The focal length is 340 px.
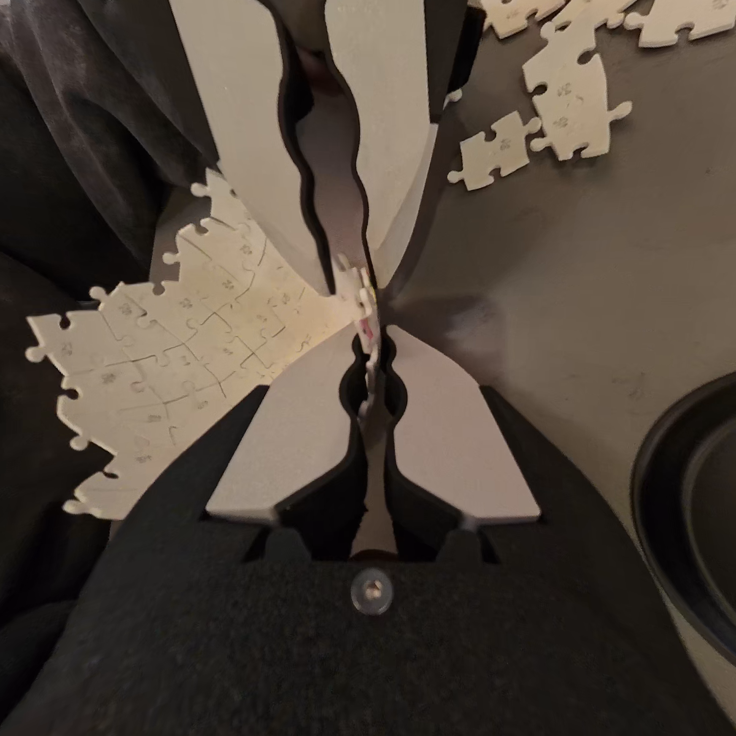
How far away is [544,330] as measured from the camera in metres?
0.130

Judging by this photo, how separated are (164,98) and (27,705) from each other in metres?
0.256

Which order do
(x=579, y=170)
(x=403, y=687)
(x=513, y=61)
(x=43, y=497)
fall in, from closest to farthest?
(x=403, y=687) → (x=579, y=170) → (x=513, y=61) → (x=43, y=497)

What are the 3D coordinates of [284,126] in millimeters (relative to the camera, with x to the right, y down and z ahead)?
(-24, -72, 99)

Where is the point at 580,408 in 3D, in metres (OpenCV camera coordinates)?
(0.077, 0.014, 0.121)

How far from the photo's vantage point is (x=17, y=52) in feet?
0.765

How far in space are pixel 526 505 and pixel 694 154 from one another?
0.140m

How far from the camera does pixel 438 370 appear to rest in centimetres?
10.0

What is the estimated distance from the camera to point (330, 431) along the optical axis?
0.081 metres

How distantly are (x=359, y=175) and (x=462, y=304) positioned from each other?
0.070 meters

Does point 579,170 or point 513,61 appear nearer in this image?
point 579,170

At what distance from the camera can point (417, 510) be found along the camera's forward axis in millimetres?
70

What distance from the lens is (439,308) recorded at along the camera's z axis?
0.154 metres

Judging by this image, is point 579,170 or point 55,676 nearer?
point 55,676

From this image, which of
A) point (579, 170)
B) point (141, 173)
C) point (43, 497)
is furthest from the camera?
point (43, 497)

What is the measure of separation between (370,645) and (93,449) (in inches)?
15.08

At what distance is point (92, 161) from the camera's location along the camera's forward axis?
257 mm

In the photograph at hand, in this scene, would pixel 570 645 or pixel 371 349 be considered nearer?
pixel 570 645

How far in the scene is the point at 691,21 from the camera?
0.116 m

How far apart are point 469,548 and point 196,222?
29.7 centimetres

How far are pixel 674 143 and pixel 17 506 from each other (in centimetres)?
47.5

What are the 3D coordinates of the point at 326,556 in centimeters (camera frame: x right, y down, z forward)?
(-1.9, 8.6, 16.0)

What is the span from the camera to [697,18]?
0.378 feet
